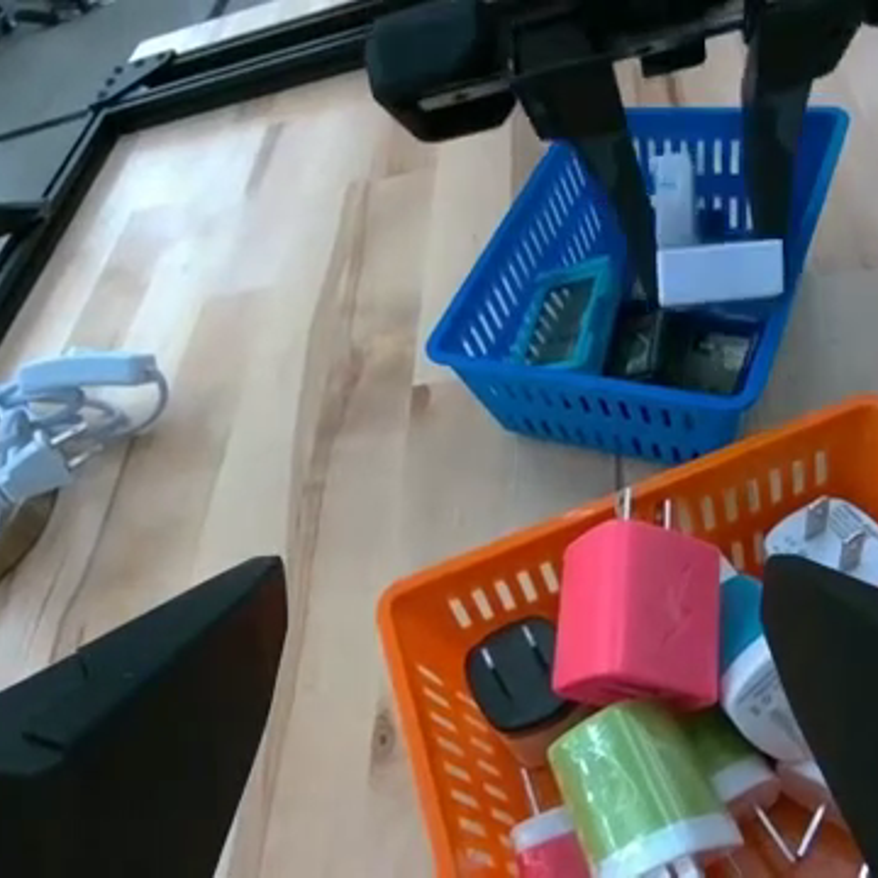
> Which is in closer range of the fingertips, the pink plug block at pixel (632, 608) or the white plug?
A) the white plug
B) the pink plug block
B) the pink plug block
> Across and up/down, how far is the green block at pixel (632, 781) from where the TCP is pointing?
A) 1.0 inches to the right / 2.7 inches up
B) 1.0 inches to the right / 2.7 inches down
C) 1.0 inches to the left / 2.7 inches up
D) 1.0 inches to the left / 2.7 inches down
B) 1.0 inches to the right / 2.7 inches down
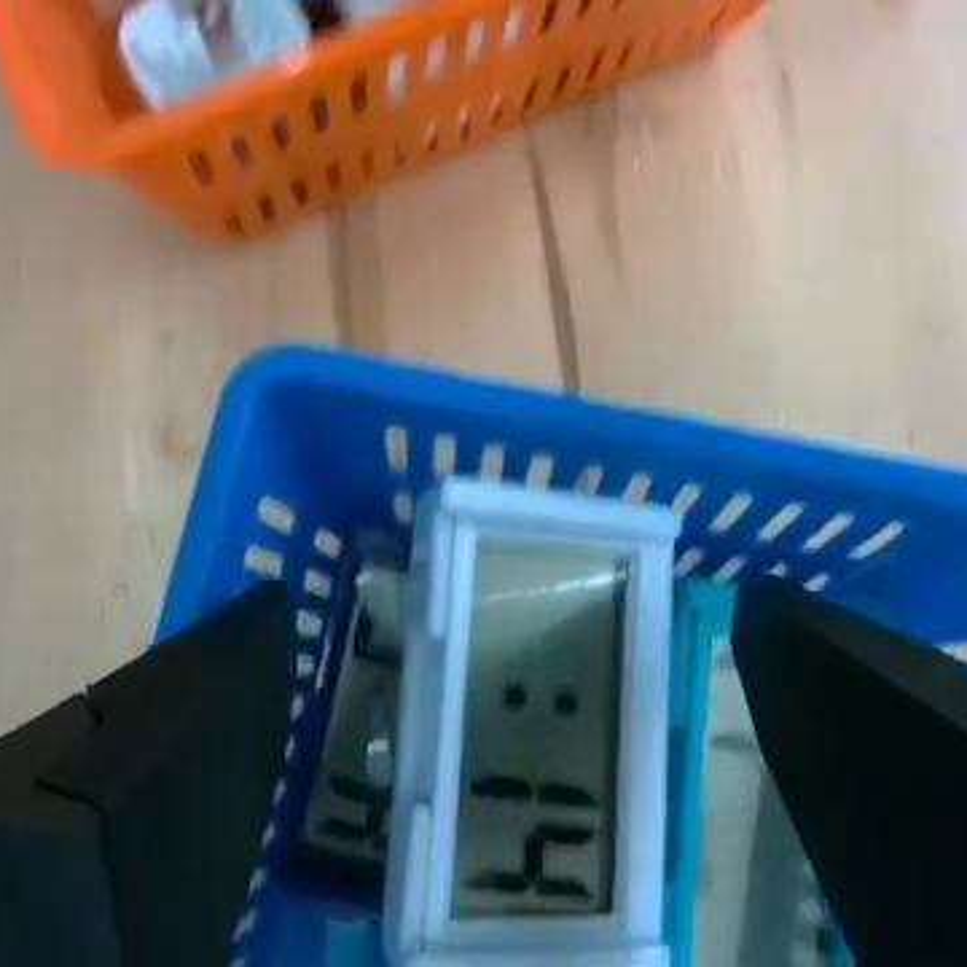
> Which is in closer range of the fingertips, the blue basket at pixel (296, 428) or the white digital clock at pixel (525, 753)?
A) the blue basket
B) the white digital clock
B) the white digital clock
